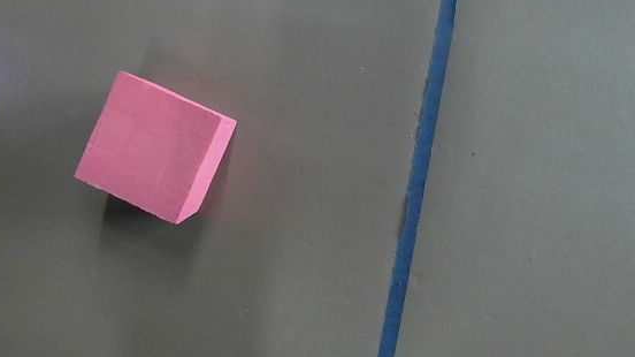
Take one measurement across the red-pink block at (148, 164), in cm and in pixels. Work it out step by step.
True size ≈ 6.1 cm
Edges: (131, 203), (179, 95)
Size in pixels = √((179 − 131)² + (203 − 95)²) = 118 px
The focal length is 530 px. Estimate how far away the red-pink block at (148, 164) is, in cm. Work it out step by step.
Depth = focal length × true size / size in pixels = 530 × 6.1 / 118 = 27.4 cm
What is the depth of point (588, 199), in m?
0.320
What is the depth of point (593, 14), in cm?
31.7
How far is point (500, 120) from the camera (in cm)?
32.2
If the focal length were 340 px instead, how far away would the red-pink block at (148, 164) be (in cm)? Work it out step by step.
Depth = focal length × true size / size in pixels = 340 × 6.1 / 118 = 17.6 cm
